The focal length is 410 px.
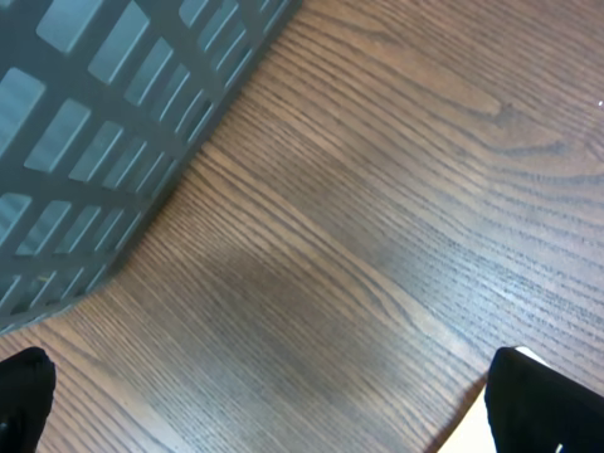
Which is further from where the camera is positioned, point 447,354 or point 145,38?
point 447,354

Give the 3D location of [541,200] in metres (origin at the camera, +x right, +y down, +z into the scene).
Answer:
(0.136, -0.015, 0.246)

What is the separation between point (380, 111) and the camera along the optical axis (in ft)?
0.855

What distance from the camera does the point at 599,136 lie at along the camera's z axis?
0.246m

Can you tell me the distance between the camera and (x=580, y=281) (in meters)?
0.240

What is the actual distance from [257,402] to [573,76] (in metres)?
0.269

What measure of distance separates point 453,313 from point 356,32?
0.185 m

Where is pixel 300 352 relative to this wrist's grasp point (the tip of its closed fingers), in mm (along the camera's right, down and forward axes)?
(8, 44, 157)

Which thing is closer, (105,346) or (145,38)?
(145,38)

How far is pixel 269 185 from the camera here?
263mm

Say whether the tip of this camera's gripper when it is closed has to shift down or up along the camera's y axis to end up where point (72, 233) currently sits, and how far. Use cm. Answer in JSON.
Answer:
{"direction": "up", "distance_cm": 3.1}

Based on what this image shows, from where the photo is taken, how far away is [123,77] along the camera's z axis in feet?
0.446

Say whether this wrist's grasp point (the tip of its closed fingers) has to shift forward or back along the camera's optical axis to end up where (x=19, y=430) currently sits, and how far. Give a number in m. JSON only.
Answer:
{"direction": "back", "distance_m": 0.017}

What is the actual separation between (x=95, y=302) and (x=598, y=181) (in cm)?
31.8

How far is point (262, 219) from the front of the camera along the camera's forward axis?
0.262 meters

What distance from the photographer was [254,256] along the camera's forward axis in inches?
10.24

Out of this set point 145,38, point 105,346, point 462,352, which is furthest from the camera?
point 105,346

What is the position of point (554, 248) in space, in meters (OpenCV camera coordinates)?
(0.141, 0.012, 0.243)

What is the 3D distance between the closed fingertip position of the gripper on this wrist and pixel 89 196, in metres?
0.114

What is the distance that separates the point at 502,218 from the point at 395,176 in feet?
0.213

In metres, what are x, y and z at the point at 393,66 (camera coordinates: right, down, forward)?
(0.057, -0.101, 0.263)

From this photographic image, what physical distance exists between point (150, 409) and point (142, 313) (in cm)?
6.2

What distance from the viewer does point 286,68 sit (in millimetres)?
270

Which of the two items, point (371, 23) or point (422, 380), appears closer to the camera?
point (422, 380)

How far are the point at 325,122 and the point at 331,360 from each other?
148mm

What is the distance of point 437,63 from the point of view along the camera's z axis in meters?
0.260

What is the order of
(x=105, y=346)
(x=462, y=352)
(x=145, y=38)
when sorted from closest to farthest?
(x=145, y=38) < (x=462, y=352) < (x=105, y=346)
